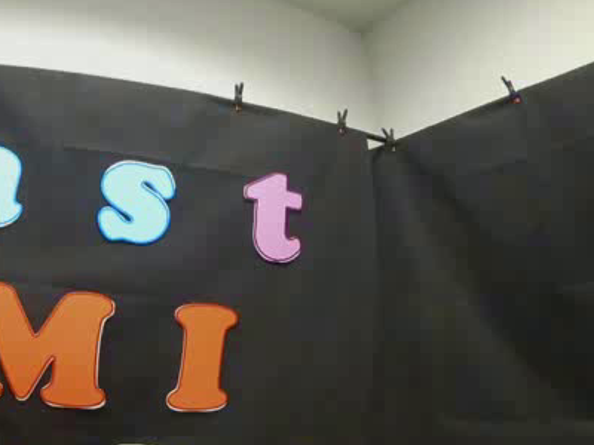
Relative to the camera, the spot at (410, 55) sits at a depth of 2.62 m.
The camera sees the spot at (513, 226) at a depth of 1.37 m.
Along the camera's viewing axis, the black booth wall at (533, 288) is 1.25 m out.
The front-to-back separation from the spot at (547, 200) back to the spot at (230, 94) is 0.38 m.
The direct distance between the black booth wall at (533, 288) and the spot at (327, 97) works out to 1.80 m.
The spot at (345, 340) is at a depth of 1.53 m.
The spot at (416, 318) has a depth from the camera of 1.54 m.
